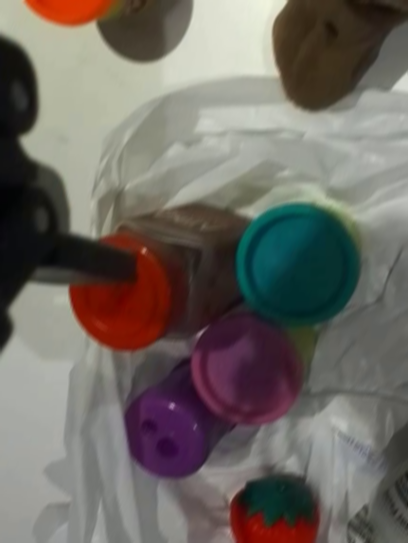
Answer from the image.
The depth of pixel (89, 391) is 0.306 m.
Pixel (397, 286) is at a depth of 0.319 m.
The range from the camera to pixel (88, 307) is 0.263 m.
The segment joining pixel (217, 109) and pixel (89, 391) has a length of 0.135 m.
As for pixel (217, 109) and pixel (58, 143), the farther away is pixel (58, 143).
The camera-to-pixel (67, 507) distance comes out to 0.357 m.
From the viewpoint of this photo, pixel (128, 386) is 0.336 m away.
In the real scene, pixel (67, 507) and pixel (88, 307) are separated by 0.148 m, point to point.
